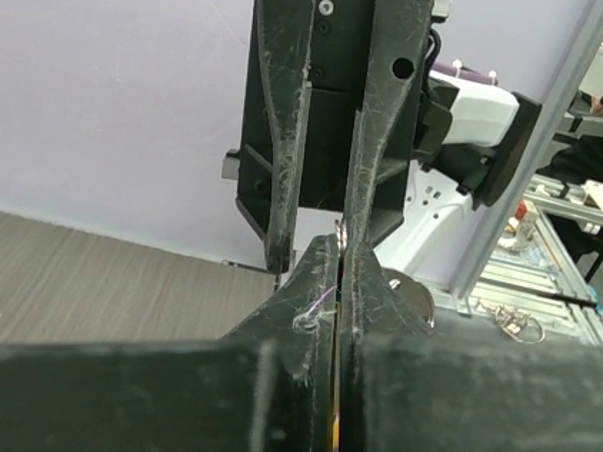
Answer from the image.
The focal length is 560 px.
Q1. Checking: how far is the spot at (553, 122) from my camera right now?
A1. 74.6 cm

Q2. Please identify which of the spot at (153, 282) and the spot at (297, 19) is nearest the camera.
A2. the spot at (297, 19)

Q3. Please report the distance between the lens and the spot at (300, 301).
A3. 10.2 cm

Q4. Quick one: depth of the spot at (212, 176)?
A4. 82.8 cm

Q5. What's the distance from my viewpoint to the spot at (173, 189)?
A5. 84.1 cm

